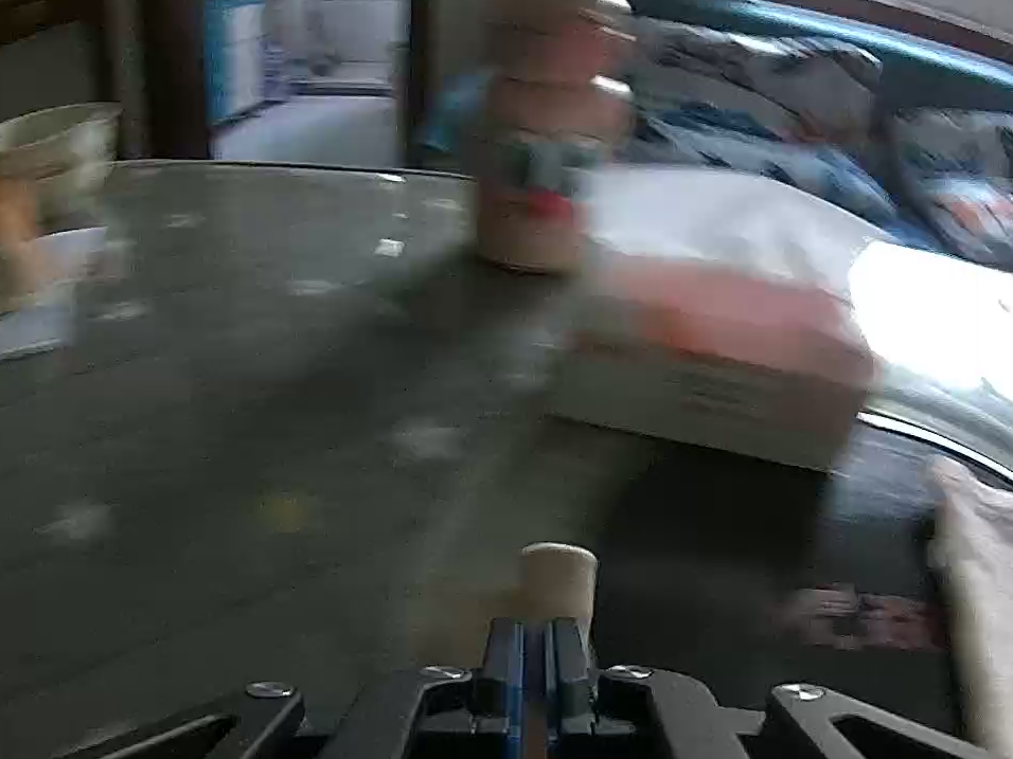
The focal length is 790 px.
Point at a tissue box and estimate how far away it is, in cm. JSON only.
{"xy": [707, 355], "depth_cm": 27.1}
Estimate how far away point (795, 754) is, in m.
0.081
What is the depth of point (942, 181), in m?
1.501
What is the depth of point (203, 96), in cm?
211.1
